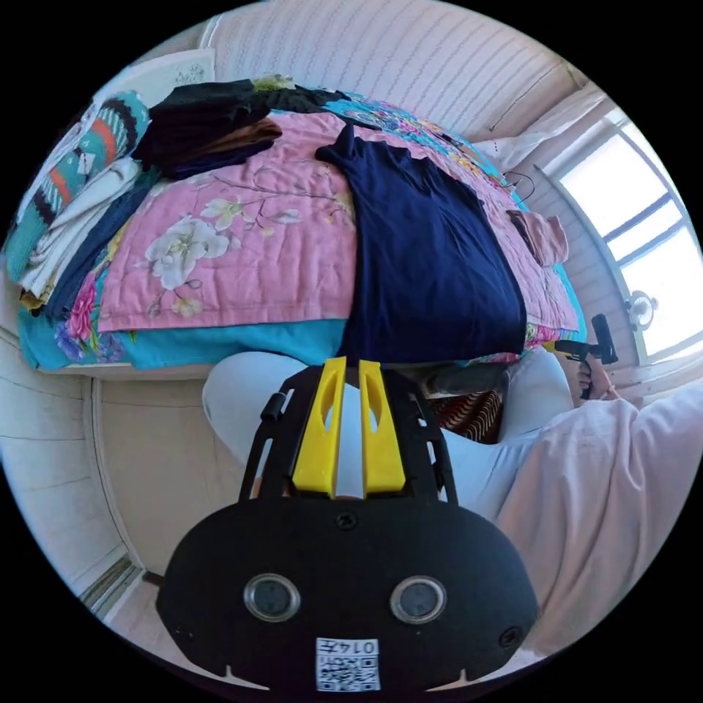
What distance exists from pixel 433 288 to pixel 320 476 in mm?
358

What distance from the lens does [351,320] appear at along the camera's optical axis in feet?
0.979

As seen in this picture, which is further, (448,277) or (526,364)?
(526,364)

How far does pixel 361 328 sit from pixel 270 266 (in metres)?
0.159

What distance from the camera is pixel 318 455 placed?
0.223ft

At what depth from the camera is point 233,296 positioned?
23.9cm

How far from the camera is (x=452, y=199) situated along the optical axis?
0.457m

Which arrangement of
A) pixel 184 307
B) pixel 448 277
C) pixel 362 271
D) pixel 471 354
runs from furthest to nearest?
1. pixel 471 354
2. pixel 448 277
3. pixel 362 271
4. pixel 184 307

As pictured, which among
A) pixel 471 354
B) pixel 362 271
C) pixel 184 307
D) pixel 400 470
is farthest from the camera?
pixel 471 354

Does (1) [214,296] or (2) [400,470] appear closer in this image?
(2) [400,470]

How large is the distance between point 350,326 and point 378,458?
0.815ft

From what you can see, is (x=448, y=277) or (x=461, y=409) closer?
(x=448, y=277)

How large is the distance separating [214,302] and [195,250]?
0.298 feet

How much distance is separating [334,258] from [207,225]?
0.687 ft

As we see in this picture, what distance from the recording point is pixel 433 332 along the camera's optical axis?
0.356 metres

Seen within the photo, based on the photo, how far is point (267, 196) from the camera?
0.272 m

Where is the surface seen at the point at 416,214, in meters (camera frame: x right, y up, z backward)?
(0.133, 0.308, -0.367)

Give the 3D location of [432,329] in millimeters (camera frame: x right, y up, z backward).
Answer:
(140, 53, -351)

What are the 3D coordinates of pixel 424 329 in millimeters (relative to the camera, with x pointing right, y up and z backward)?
(122, 52, -344)

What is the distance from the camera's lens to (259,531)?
0.133 ft

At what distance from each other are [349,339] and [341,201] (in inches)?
10.46

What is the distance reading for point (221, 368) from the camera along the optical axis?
0.754 ft

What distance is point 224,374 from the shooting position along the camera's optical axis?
0.224 m
